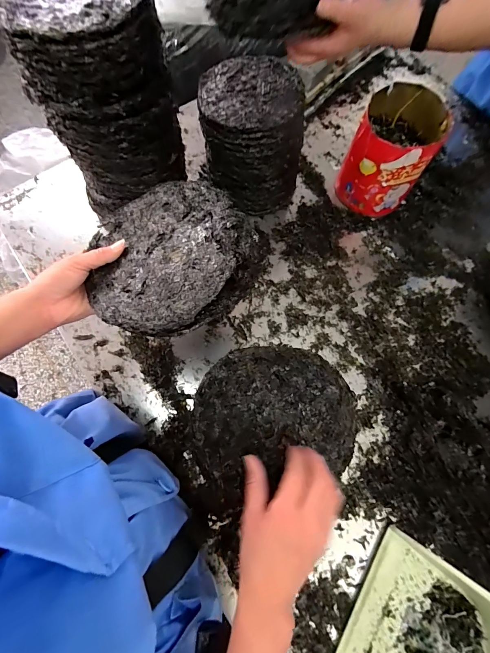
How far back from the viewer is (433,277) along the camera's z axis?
68.8 cm

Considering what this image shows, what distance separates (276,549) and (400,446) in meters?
0.38

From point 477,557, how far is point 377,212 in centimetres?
67.2

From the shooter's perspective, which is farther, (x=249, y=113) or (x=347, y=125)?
(x=347, y=125)

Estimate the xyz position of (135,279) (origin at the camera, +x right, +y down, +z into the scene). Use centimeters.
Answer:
(-12.0, -5.2, 34.7)

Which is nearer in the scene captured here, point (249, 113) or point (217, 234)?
point (217, 234)

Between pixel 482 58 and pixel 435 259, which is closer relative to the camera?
pixel 435 259

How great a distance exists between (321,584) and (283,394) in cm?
35.3

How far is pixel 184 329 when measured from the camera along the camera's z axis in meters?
0.33

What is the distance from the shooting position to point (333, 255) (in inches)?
27.54

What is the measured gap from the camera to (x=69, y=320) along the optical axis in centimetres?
36.0

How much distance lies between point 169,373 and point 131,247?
0.29 m

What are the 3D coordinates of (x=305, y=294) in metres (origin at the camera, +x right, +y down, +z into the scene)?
(0.128, -0.069, 0.671)

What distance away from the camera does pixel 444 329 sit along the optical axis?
651 mm

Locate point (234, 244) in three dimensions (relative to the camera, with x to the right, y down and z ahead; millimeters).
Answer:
(-11, -88, 338)

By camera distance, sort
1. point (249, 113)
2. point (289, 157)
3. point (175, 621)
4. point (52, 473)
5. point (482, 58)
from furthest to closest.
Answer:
point (482, 58)
point (289, 157)
point (249, 113)
point (175, 621)
point (52, 473)

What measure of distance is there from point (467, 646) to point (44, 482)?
0.65 meters

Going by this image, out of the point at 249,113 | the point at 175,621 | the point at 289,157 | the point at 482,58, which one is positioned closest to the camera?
the point at 175,621

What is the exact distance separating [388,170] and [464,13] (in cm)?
22.0

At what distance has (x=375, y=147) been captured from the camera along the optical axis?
0.60m

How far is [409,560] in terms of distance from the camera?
516 mm

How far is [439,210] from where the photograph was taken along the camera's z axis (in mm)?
749

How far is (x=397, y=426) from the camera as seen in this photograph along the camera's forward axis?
0.58 meters
